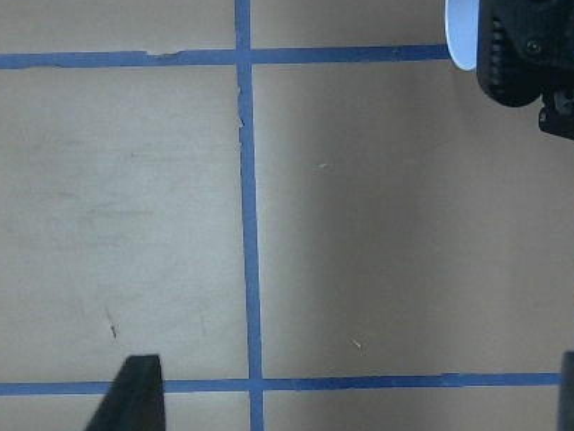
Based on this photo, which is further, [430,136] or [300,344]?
[300,344]

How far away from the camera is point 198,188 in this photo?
0.46m

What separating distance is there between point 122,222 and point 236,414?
167 millimetres

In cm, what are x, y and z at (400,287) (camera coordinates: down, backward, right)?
(5.1, -46.8, 8.1)

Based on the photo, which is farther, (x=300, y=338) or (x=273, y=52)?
(x=300, y=338)

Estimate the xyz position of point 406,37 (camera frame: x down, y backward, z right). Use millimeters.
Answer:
(-116, -425, 77)

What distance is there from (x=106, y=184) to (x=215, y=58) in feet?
0.38

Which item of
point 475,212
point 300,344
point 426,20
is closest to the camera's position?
point 426,20

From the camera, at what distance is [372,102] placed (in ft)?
1.43

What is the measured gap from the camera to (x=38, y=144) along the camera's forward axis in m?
0.45

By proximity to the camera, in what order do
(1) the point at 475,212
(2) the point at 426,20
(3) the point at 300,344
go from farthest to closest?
1. (3) the point at 300,344
2. (1) the point at 475,212
3. (2) the point at 426,20

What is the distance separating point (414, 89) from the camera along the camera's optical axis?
1.420ft

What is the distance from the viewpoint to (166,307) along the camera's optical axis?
1.569ft

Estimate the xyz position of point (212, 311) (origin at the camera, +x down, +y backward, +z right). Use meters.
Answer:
(0.069, -0.478, -0.053)

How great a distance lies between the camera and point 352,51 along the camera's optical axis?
428 mm

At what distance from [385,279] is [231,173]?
5.17 inches

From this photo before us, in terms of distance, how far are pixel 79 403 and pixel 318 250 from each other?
0.21m

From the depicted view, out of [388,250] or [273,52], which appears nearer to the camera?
[273,52]

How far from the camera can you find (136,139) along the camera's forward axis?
448 mm

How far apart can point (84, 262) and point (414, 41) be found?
0.895ft

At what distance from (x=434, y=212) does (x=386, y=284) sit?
62mm

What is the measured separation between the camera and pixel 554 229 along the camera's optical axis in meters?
0.45

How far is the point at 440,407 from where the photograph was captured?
1.608 ft
